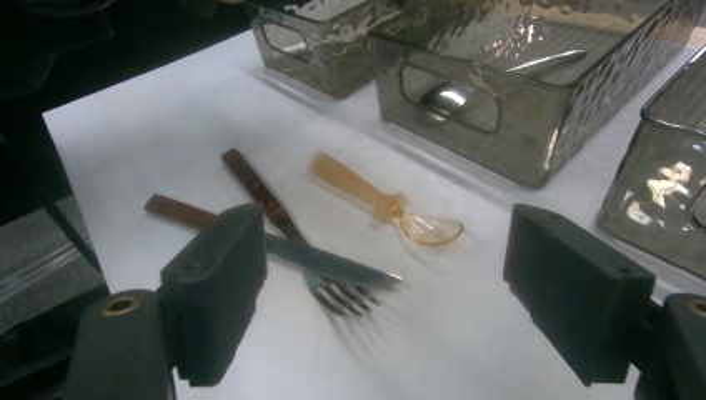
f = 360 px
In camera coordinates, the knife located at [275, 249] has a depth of 23.1 centimetres.
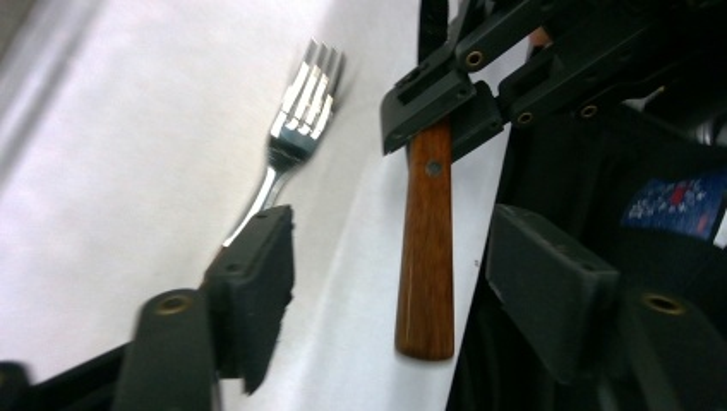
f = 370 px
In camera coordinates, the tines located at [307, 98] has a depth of 19.1 centimetres.
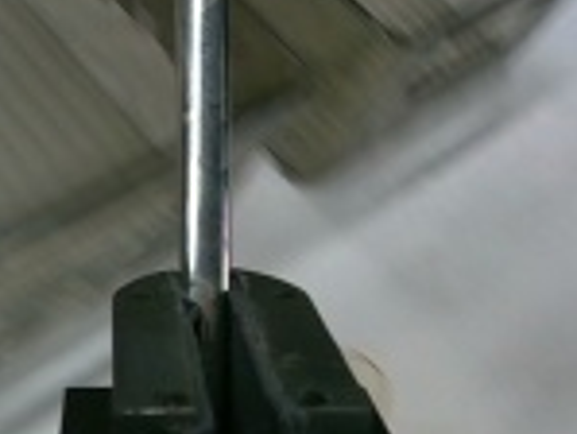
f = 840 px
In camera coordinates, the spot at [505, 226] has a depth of 35.6 centimetres.
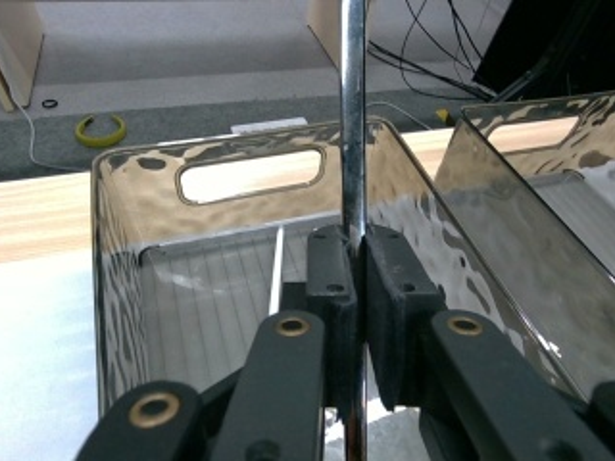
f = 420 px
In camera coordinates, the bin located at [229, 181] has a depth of 24.3 centimetres.
